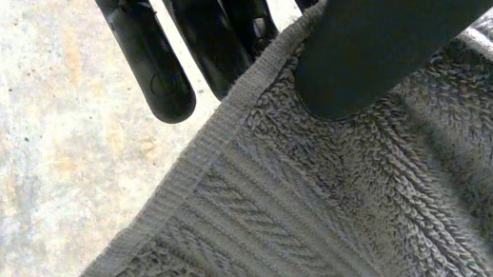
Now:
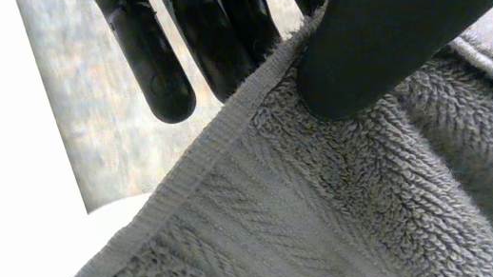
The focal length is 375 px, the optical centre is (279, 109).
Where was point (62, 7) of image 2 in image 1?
[0, 217]
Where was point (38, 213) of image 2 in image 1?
out of view
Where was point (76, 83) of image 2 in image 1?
out of view
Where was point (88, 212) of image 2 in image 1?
out of view
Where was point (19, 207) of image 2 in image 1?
out of view
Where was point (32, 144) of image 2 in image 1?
out of view
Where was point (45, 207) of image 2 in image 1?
out of view
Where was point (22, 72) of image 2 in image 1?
out of view
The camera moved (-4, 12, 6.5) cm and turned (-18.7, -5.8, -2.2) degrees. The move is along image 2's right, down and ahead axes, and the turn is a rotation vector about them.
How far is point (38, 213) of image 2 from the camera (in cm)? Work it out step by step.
Same point in image 1: out of view, so can't triangulate
Depth by eye ≈ 52.3 cm
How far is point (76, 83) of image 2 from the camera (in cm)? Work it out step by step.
Same point in image 1: out of view, so can't triangulate
Depth by eye ≈ 63.8 cm
